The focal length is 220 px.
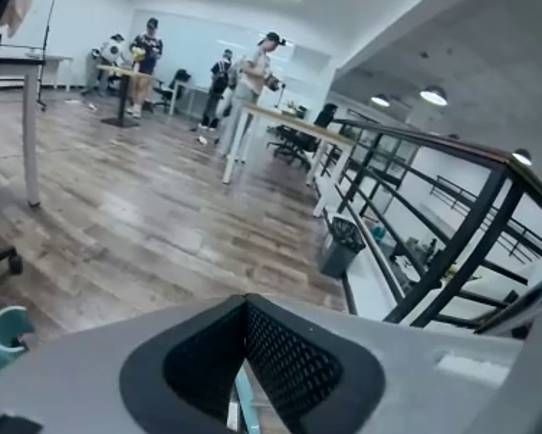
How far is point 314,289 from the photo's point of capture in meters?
1.219

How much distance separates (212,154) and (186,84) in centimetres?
279.6

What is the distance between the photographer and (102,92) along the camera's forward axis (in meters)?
3.760

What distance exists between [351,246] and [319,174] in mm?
2159

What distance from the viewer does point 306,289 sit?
1.194 metres

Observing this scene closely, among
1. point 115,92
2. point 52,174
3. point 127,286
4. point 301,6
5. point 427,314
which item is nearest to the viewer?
point 127,286

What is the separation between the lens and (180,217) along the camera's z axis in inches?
50.48

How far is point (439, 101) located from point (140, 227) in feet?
16.125

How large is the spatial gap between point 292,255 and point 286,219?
0.457m

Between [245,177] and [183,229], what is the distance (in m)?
1.213

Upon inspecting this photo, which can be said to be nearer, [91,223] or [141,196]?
[91,223]

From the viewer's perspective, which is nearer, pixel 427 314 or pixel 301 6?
pixel 427 314

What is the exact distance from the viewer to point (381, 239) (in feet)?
22.367

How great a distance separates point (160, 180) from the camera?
1.559 metres

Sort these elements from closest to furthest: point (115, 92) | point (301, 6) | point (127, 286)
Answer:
point (127, 286), point (301, 6), point (115, 92)

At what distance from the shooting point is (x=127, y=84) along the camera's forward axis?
2133mm

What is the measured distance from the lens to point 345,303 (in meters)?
1.207

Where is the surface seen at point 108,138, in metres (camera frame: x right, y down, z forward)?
(-1.715, -0.795, 1.826)

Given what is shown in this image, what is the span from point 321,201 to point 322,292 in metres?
0.985

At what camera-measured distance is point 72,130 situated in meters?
1.667

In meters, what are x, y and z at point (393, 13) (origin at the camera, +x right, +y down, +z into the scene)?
(1.475, -2.213, 1.685)

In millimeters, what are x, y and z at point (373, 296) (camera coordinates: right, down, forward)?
(584, 463, 1196)

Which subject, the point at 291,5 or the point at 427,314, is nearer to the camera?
the point at 427,314
